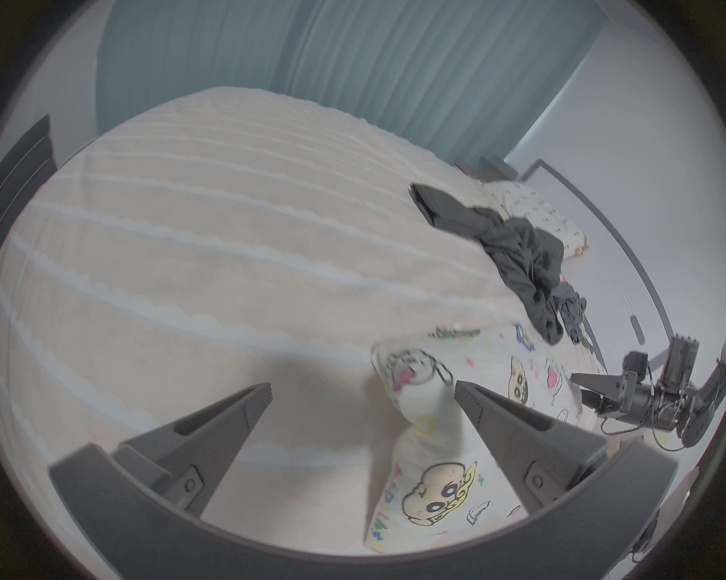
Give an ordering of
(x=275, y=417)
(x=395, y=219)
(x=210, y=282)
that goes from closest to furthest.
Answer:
(x=275, y=417) < (x=210, y=282) < (x=395, y=219)

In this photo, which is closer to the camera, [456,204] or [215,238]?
[215,238]

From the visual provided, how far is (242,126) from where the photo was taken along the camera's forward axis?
1.023ft

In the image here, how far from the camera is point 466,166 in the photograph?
1318mm

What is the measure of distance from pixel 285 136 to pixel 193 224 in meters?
0.333

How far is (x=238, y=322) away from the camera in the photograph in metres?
0.124

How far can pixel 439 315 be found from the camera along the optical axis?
0.218 meters

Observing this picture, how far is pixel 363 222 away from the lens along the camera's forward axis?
10.39 inches

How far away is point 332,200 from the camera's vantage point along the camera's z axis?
263 millimetres

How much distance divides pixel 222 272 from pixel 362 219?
0.627 feet

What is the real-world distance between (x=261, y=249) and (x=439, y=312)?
0.203 meters

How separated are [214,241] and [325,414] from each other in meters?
0.174

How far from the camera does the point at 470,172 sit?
125.8 centimetres

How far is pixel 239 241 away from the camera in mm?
167

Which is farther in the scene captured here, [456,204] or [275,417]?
[456,204]

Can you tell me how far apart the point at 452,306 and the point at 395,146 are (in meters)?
0.708

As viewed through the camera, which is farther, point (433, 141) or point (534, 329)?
point (433, 141)

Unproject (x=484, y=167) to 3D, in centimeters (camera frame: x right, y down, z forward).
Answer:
(105.1, -105.2, 133.0)

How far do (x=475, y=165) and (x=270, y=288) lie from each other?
78.29 inches

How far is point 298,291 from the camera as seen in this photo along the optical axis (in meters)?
0.157

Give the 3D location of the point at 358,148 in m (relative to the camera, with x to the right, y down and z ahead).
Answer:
(-0.009, -0.381, 0.456)

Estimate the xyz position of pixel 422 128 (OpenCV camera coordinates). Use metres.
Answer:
(0.422, -1.116, 1.083)

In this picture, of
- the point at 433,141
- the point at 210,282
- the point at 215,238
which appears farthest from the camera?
the point at 433,141
